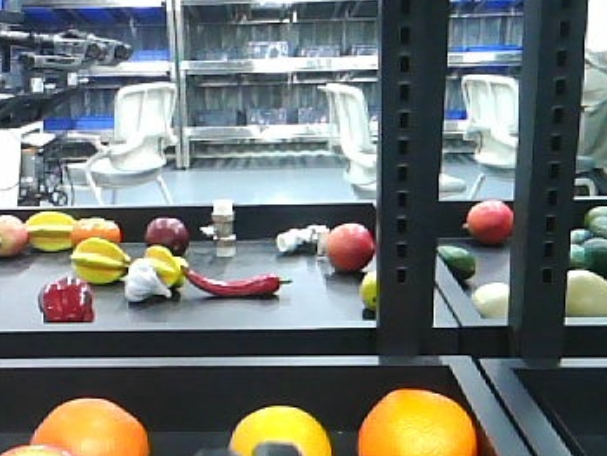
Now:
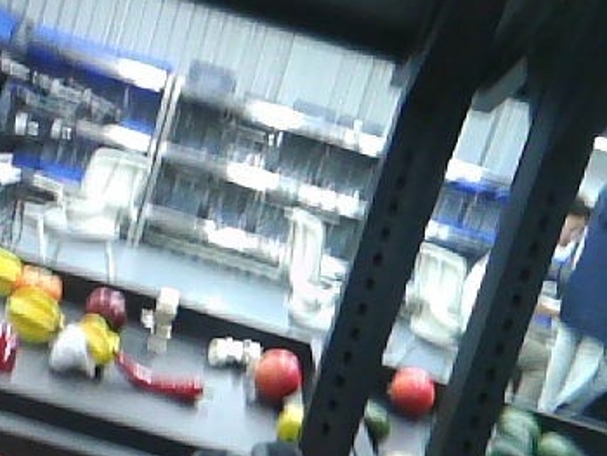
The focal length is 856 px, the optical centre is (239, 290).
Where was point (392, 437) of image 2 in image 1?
[479, 268]
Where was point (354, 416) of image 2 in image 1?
[428, 255]
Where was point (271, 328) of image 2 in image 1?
[331, 202]
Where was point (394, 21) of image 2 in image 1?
out of view
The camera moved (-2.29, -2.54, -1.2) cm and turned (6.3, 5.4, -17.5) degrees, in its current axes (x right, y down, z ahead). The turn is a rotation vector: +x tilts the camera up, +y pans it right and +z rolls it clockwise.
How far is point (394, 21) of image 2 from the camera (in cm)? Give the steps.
Match in image 1: out of view, so can't triangulate
Depth ≈ 102.2 cm
